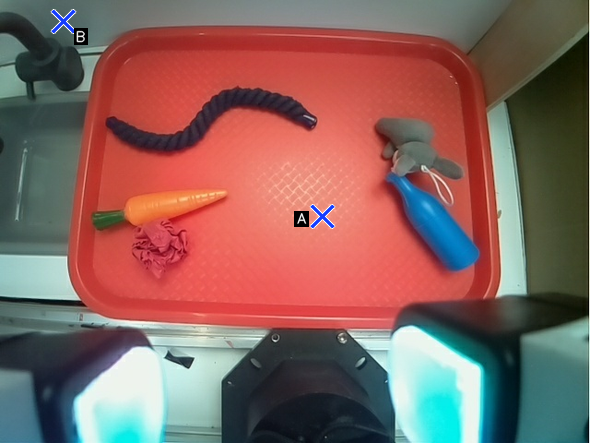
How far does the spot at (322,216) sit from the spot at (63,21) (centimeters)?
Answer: 33.9 cm
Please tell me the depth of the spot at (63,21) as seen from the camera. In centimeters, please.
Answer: 28.8 cm
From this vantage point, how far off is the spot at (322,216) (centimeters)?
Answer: 29.9 cm
